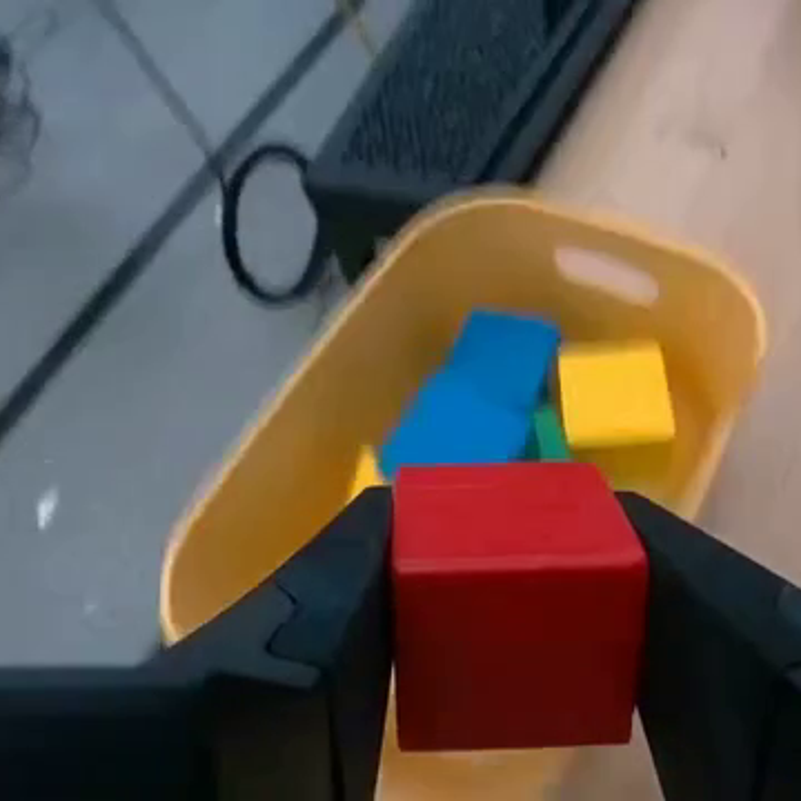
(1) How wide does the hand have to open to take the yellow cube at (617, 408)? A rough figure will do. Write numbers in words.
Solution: Three centimetres.
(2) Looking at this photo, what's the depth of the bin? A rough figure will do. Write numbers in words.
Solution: Twenty-two centimetres.
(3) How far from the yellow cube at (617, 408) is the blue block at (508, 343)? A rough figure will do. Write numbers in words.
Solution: Four centimetres.
